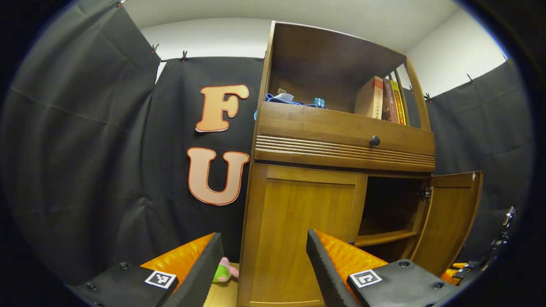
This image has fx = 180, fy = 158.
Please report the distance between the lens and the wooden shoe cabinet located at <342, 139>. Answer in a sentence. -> In camera coordinates, the wooden shoe cabinet located at <342, 139> has a depth of 379 mm.
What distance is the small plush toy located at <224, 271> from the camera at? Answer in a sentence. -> The small plush toy located at <224, 271> appears at a camera distance of 587 mm.
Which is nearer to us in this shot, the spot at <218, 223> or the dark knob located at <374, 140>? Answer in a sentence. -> Checking the spot at <218, 223> against the dark knob located at <374, 140>, the one with less depth is the dark knob located at <374, 140>.
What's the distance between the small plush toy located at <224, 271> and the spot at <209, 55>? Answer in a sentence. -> The distance of the small plush toy located at <224, 271> from the spot at <209, 55> is about 1456 mm.
